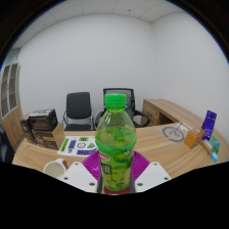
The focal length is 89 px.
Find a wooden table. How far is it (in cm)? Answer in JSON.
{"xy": [164, 154], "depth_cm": 30.9}
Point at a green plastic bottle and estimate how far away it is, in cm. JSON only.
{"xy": [115, 143], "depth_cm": 9.1}
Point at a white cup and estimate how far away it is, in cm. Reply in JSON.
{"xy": [53, 169], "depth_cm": 17.0}
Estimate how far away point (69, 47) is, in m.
1.06
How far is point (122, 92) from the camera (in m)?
1.20
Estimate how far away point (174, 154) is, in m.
0.29
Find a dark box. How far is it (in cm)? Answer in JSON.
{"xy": [41, 125], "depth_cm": 26.4}
